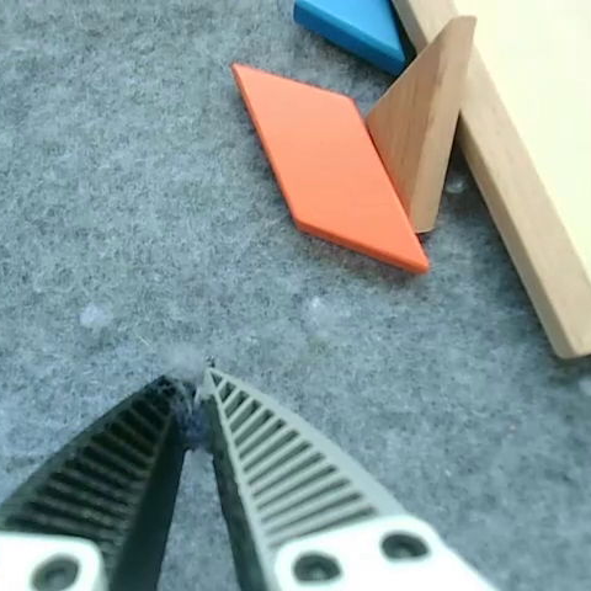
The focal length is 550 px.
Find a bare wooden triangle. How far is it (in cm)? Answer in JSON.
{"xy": [425, 123], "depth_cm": 13.5}
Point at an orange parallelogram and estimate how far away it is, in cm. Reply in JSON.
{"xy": [330, 168], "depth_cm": 14.3}
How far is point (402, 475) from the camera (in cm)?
13.5
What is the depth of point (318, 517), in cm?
8.5
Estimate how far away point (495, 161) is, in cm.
13.4
